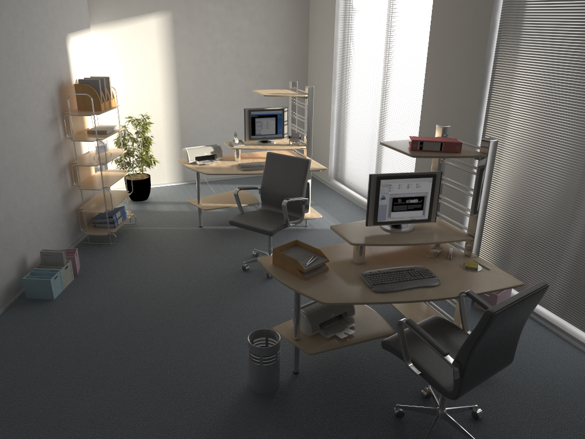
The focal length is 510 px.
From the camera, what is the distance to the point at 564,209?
3875mm

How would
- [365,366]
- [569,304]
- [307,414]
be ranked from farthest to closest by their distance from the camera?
[569,304], [365,366], [307,414]

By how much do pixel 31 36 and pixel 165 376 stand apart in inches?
126

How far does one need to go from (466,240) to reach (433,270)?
1.12ft

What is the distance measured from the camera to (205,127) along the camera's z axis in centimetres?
724

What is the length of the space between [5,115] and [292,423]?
3.31 meters

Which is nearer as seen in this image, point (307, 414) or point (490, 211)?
point (307, 414)

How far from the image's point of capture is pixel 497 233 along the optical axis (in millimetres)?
4547

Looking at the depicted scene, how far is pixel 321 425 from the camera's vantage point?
305cm

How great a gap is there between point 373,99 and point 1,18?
3.90 meters

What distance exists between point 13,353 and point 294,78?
5.33 m

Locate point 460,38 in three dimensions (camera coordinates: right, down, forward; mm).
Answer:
(1510, -1623, 4547)

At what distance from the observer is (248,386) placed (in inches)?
132

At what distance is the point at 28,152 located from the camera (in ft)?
14.7

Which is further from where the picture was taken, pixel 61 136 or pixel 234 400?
pixel 61 136

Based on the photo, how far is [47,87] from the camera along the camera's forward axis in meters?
4.73

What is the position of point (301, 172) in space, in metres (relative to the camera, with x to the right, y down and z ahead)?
(0.08, -0.44, 4.76)

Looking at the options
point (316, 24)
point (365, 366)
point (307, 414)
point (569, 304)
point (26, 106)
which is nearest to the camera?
point (307, 414)

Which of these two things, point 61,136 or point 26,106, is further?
point 61,136

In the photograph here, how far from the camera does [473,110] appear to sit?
14.8ft

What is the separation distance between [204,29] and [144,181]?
218cm

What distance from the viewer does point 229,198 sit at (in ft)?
19.6

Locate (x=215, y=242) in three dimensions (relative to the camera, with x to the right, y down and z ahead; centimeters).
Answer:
(-83, 25, 548)
